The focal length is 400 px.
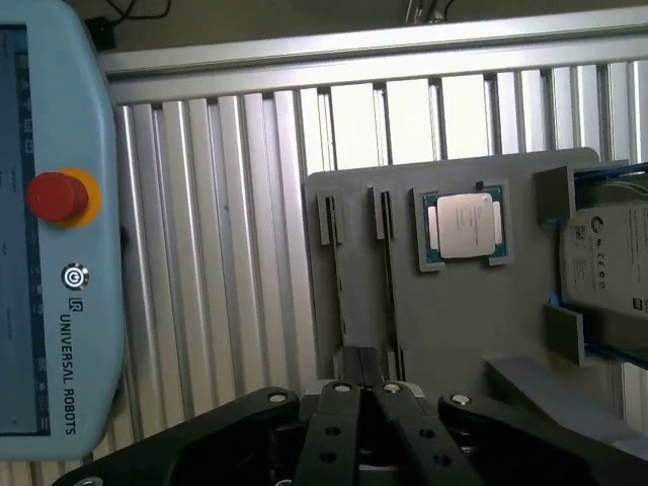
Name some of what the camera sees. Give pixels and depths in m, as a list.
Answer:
- hard drive (609, 253): 0.227 m
- pendant (52, 253): 0.249 m
- processor (464, 226): 0.266 m

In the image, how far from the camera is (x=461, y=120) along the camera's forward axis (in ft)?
0.935

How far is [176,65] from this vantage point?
11.09 inches

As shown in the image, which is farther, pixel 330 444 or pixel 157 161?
pixel 157 161

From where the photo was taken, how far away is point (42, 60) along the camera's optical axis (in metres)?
0.243

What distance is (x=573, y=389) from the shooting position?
0.728ft

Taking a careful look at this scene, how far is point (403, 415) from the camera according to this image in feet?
0.309

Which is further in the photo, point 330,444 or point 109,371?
point 109,371

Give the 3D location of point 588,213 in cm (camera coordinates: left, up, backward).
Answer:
(-16.2, 2.1, -24.1)

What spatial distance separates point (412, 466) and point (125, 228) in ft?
0.897

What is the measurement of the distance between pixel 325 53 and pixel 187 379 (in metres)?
0.258

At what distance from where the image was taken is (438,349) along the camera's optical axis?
0.933 feet

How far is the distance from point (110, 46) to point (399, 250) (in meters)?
1.176

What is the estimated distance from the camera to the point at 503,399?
0.282m

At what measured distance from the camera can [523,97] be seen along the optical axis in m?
0.284

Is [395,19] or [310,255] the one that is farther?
[395,19]

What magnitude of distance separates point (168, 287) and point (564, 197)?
27.5 centimetres

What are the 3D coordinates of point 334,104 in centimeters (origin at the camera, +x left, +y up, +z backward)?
(-0.8, 10.3, -28.6)
